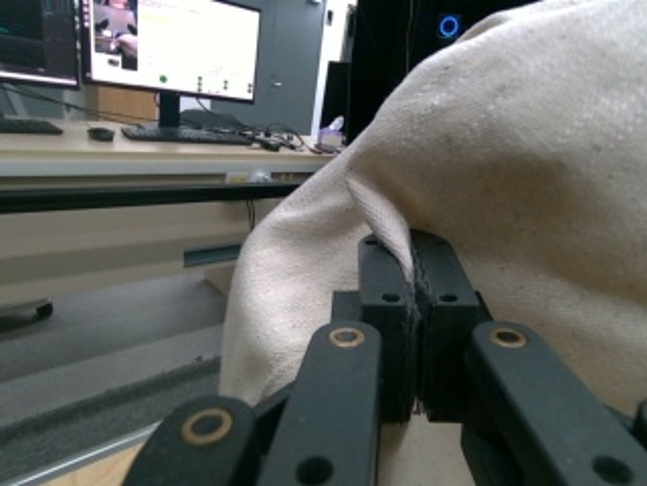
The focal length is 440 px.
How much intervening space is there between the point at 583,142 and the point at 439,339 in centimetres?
5.5

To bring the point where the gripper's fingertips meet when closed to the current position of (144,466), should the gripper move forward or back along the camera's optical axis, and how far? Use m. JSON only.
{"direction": "back", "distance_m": 0.061}

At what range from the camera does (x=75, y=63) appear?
1472mm

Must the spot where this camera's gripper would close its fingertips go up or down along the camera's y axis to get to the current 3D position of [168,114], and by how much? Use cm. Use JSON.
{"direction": "up", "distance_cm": 51.5}

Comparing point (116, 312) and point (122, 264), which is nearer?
point (122, 264)

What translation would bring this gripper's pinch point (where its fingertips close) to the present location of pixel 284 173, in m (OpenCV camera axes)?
(-0.159, -0.263, 1.515)

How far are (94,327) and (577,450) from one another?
1.923 metres

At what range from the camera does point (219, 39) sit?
5.620 ft

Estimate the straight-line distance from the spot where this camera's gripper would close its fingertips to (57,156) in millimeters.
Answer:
1277

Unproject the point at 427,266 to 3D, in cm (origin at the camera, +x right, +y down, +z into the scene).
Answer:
(2.3, 0.5, 9.3)

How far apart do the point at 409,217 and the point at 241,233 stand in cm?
153.9

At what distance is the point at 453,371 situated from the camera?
0.082 meters

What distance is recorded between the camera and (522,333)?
0.237 ft

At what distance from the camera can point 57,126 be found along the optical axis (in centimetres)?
148.8

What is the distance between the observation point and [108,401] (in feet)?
4.493

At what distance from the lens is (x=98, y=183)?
1.235 metres

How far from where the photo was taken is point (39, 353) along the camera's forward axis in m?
1.546

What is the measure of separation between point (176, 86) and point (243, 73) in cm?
28.0

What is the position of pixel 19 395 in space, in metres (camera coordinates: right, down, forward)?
(-0.892, 0.450, 1.353)

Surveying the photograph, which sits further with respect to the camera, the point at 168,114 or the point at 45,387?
the point at 168,114

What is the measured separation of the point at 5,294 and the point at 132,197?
1.687 ft

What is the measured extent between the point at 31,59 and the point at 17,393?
3.300 feet

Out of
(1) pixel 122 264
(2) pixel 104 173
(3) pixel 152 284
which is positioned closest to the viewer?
(2) pixel 104 173

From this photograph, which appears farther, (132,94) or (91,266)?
(132,94)

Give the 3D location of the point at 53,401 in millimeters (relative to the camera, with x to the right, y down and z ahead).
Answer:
(-791, 468, 1345)

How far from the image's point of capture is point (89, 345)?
161.6 centimetres

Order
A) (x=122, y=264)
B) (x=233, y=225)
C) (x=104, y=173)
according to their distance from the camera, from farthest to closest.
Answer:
(x=233, y=225) > (x=122, y=264) > (x=104, y=173)
